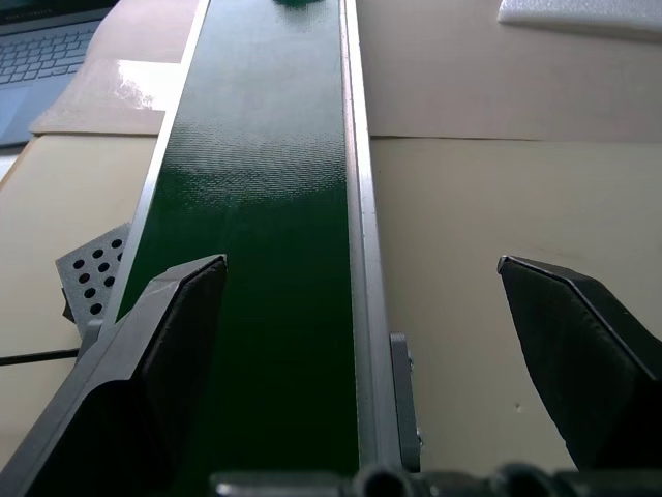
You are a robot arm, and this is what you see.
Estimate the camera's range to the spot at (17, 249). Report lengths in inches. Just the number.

9.8

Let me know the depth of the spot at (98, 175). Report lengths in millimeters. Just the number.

277

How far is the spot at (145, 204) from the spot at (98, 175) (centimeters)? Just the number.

14.3

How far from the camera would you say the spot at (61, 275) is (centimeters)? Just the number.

20.1

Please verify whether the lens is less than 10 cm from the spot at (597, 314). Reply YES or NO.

YES.

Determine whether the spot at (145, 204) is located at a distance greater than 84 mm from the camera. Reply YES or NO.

YES.

